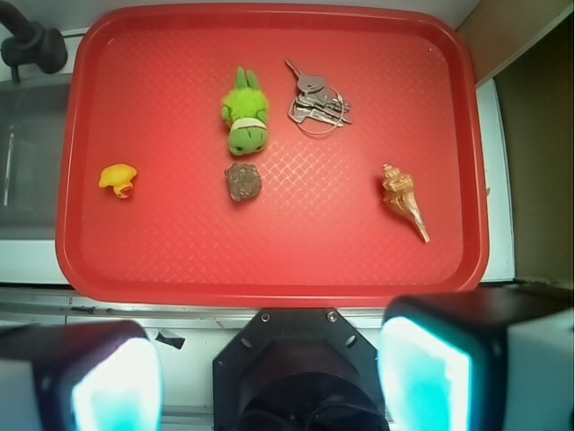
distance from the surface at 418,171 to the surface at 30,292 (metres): 0.408
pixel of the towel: no towel visible
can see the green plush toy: yes
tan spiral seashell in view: yes
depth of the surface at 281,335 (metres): 0.259
